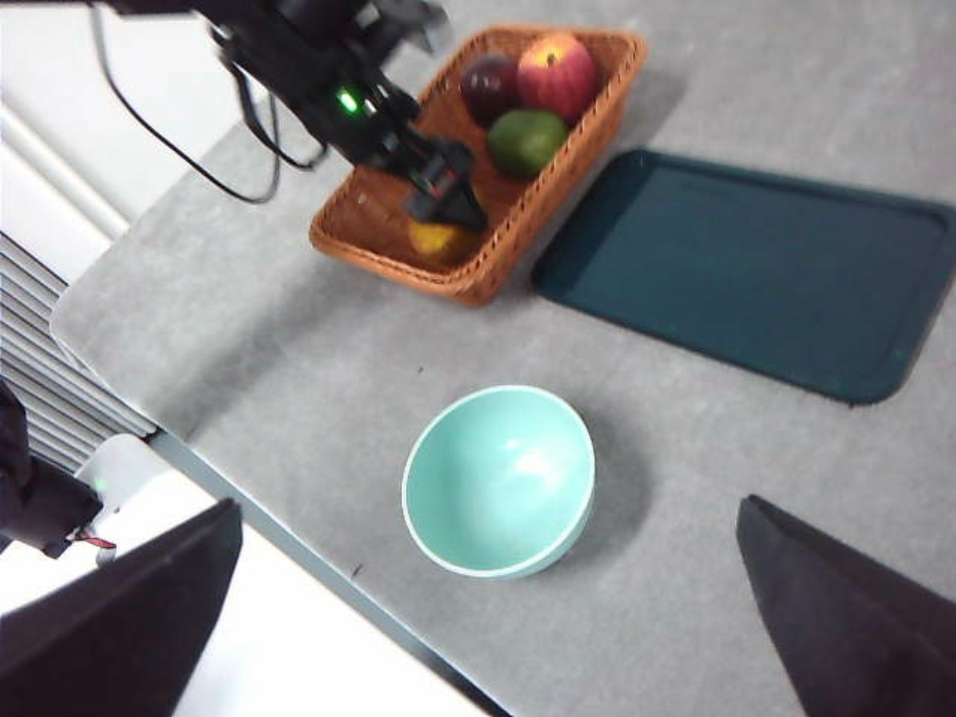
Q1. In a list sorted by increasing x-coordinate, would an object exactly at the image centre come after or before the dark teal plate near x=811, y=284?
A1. before

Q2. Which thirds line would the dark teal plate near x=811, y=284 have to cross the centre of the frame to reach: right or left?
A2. left

